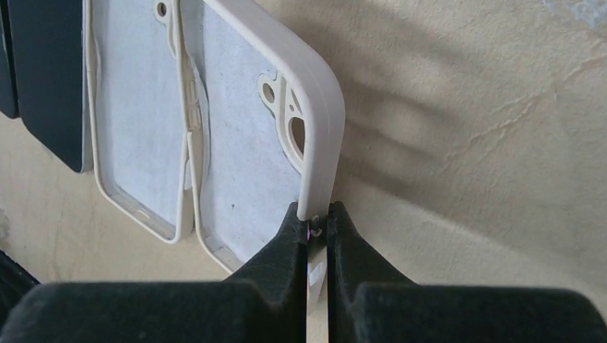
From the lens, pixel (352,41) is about 146 millimeters away.
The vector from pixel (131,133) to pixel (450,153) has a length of 176 millimeters.
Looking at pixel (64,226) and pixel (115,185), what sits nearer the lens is pixel (115,185).
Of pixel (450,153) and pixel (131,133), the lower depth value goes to pixel (450,153).
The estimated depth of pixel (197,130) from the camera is 198 millimeters.
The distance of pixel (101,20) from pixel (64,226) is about 192 millimeters.
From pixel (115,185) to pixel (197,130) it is 96 millimeters.
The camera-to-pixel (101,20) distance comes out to 211 millimeters.
